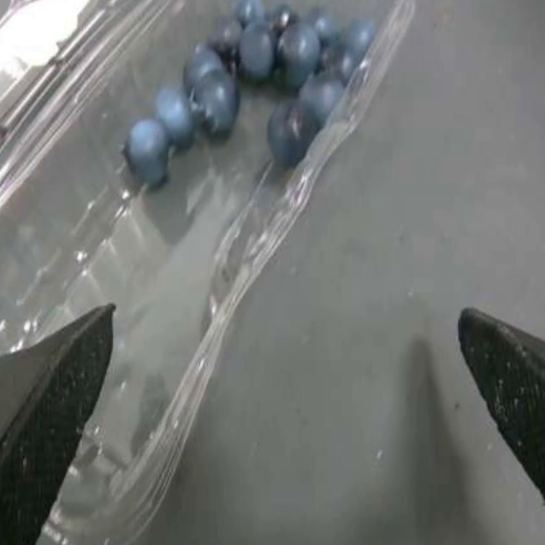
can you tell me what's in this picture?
a clear plastic container with a bunch of round, dark blue fruit sits on a grey surface, with two dark gripper fingers at the sides.
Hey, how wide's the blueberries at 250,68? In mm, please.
16 mm
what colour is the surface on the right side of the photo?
it's grey.
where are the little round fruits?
in the clear plastic container
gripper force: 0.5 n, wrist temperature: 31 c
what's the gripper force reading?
the gripper force is 0.5 n.
